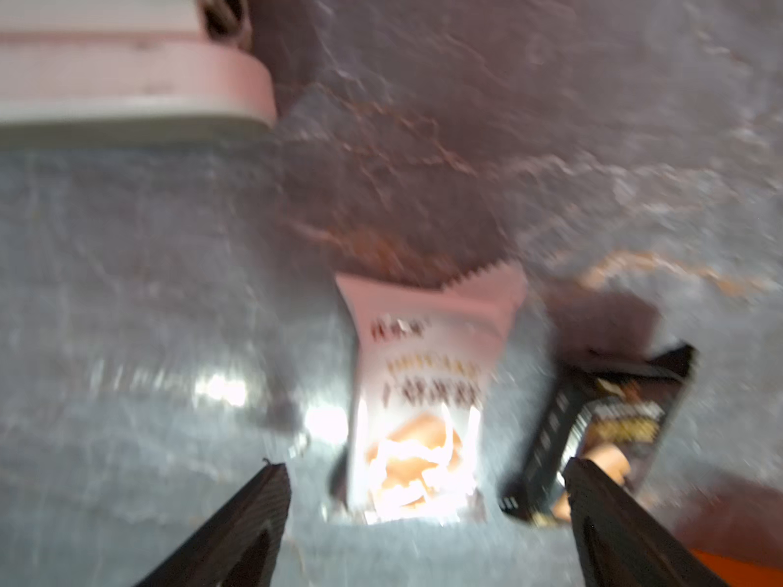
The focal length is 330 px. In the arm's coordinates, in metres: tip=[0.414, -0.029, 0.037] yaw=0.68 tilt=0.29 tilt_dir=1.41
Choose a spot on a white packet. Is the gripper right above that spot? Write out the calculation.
White packet: pixel (433, 337)
Spot straight below the gripper: (424, 461)
Error right in the image ≈ 0.002 m
Error up in the image ≈ 0.039 m
Image right, in the arm's axes = (cos(yaw), sin(yaw)) = (cos(0.68), sin(0.68)) = (0.778, 0.629)
Image up, in the arm's axes = (-sin(yaw), cos(yaw)) = (-0.629, 0.778)
Move = error right * image right + error up * image up = 0.002 * (0.778, 0.629) + 0.039 * (-0.629, 0.778) = (-0.023, 0.032) m
Goal = tip + move = (0.414, -0.029) + (-0.023, 0.032) = (0.391, 0.003) m
Length of the move = sqrt((-0.023)^2 + 0.032^2) = 0.039 m
Lined up (within 0.02 m)? 0.039 >= 0.02, so no
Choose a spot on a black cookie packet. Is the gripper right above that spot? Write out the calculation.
Black cookie packet: pixel (613, 402)
Spot straight below the gripper: (424, 461)
Error right in the image ≈ 0.060 m
Error up in the image ≈ 0.014 m
Image right, in the arm's axes = (cos(yaw), sin(yaw)) = (cos(0.68), sin(0.68)) = (0.778, 0.629)
Image up, in the arm's axes = (-sin(yaw), cos(yaw)) = (-0.629, 0.778)
Move = error right * image right + error up * image up = 0.060 * (0.778, 0.629) + 0.014 * (-0.629, 0.778) = (0.038, 0.049) m
Goal = tip + move = (0.414, -0.029) + (0.038, 0.049) = (0.452, 0.020) m
Length of the move = sqrt(0.038^2 + 0.049^2) = 0.062 m
Lined up (within 0.02 m)? 0.062 >= 0.02, so no
